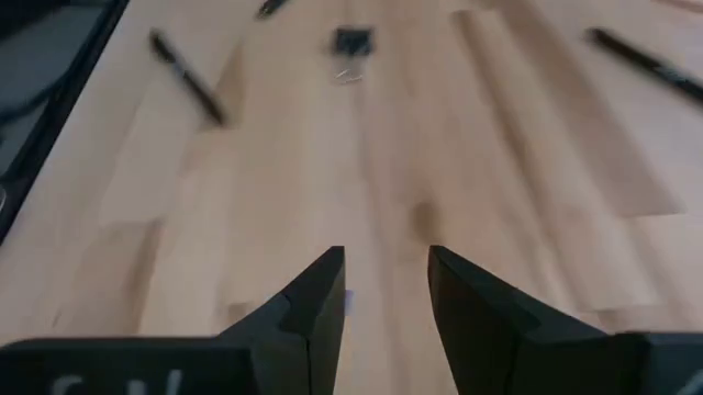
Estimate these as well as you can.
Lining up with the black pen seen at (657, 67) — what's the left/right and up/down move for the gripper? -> right: 218 mm and up: 54 mm
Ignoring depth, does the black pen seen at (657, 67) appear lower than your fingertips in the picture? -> no
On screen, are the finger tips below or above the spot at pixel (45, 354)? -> above
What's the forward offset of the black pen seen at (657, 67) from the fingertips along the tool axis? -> around 192 mm
